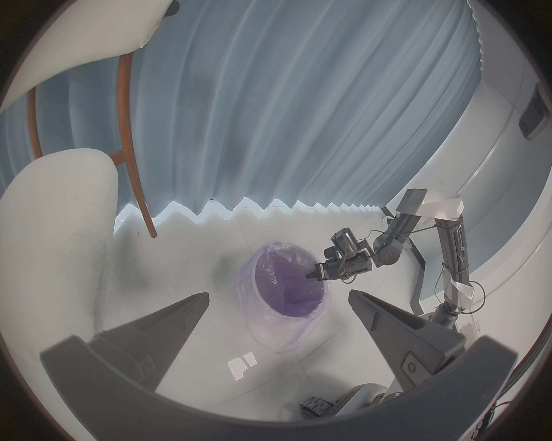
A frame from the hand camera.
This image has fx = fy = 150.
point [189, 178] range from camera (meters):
0.51
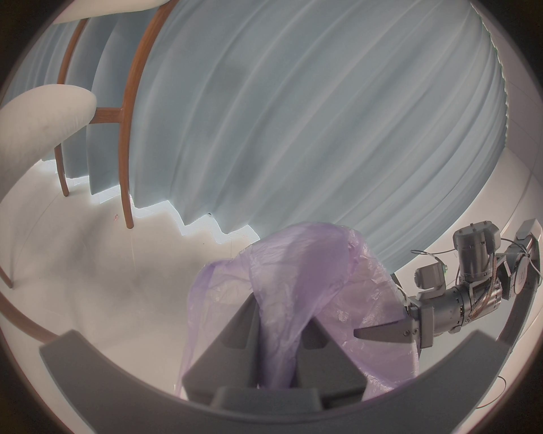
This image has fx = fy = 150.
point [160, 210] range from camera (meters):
0.51
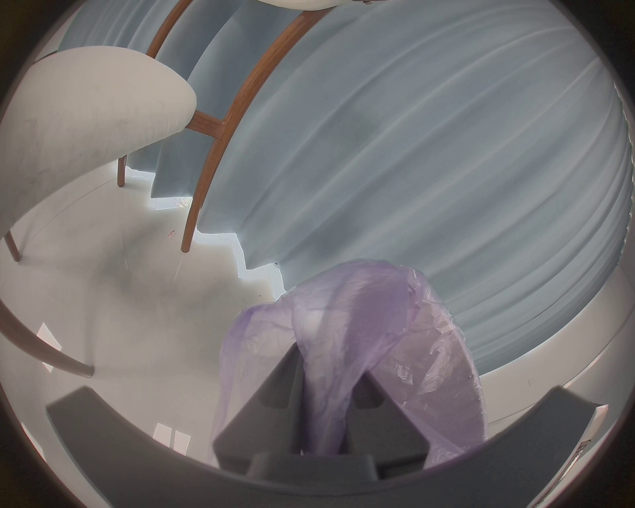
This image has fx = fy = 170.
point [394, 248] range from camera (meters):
0.52
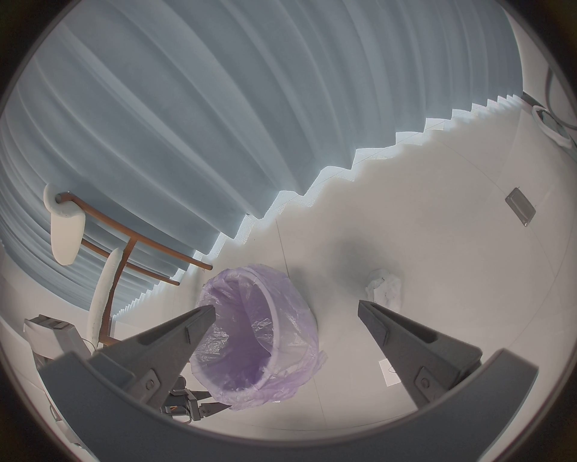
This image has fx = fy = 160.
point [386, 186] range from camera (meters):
0.45
